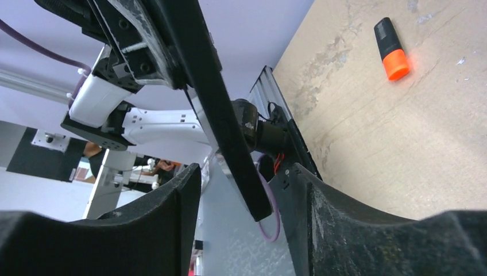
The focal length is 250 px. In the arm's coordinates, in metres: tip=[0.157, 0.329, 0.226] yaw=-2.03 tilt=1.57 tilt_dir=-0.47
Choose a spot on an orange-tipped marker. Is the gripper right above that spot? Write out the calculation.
Orange-tipped marker: at (393, 56)
Where the gripper would land: (452, 226)
Error right in the image ≈ 0.042 m (measured parallel to the ground, though from here the point appears left of the landing spot)
Error up in the image ≈ 0.202 m
Image right, in the arm's axes = (cos(yaw), sin(yaw)) = (cos(-2.03), sin(-2.03)) = (-0.443, -0.896)
Image up, in the arm's axes = (-sin(yaw), cos(yaw)) = (0.896, -0.443)
Move = error right · image right + error up · image up = 0.042 · (-0.443, -0.896) + 0.202 · (0.896, -0.443) = (0.162, -0.127) m
Target = tip + move = (0.157, 0.329) + (0.162, -0.127) = (0.319, 0.202) m
Length of the move = √(0.162² + (-0.127)²) = 0.206 m
Lined up (within 0.02 m)? 0.206 ≥ 0.02, so no
